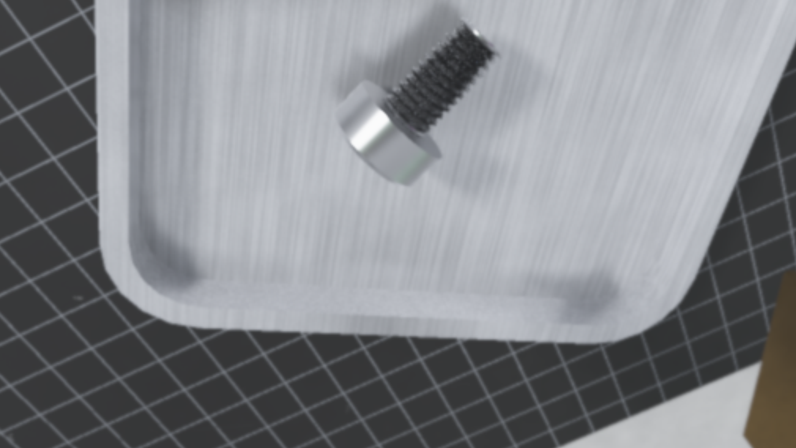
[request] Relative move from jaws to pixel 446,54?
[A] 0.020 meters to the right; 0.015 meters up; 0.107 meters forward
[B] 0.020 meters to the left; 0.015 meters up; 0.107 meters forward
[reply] A
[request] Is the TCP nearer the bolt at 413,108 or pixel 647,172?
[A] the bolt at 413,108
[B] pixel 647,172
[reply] A
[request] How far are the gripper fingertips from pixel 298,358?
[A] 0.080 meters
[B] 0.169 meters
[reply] B
